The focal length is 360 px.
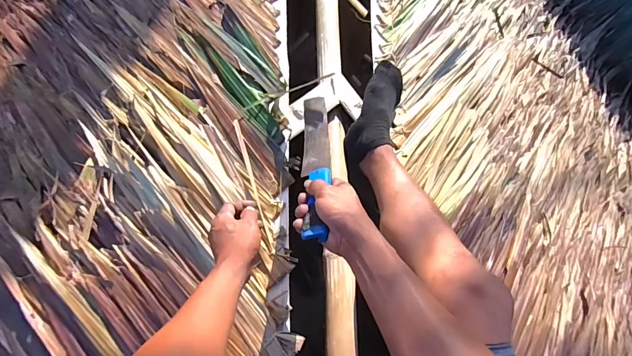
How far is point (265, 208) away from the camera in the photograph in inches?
26.76

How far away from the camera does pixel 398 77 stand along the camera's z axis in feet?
2.603

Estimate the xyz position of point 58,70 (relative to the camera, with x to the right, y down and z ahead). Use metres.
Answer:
(-0.666, -0.279, 0.979)

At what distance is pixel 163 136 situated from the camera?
73.5cm

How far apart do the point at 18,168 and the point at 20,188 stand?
0.050m

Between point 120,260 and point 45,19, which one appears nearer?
point 120,260

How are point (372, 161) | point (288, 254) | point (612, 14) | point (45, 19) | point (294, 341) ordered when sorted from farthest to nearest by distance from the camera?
point (612, 14)
point (45, 19)
point (372, 161)
point (288, 254)
point (294, 341)

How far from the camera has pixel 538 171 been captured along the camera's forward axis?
965 millimetres

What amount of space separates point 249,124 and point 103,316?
42.2cm

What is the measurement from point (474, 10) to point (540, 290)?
2.892ft

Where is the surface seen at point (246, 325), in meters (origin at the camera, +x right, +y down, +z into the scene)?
(-0.109, 0.234, 0.580)

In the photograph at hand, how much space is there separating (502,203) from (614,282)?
468 millimetres

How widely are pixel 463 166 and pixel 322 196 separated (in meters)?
0.464

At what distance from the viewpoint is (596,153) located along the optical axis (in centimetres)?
120.4

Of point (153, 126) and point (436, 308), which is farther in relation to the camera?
point (153, 126)

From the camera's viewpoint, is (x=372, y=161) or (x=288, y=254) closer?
(x=288, y=254)

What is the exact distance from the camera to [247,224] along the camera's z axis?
1.632ft

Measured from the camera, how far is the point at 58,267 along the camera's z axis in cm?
66.8

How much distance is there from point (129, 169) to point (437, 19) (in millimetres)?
887

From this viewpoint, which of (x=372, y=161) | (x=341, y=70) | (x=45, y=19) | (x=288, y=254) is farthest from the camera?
(x=45, y=19)

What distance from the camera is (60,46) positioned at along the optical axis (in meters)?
1.013

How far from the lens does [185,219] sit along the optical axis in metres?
0.630

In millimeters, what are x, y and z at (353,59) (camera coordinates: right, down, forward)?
(99, -302, 929)
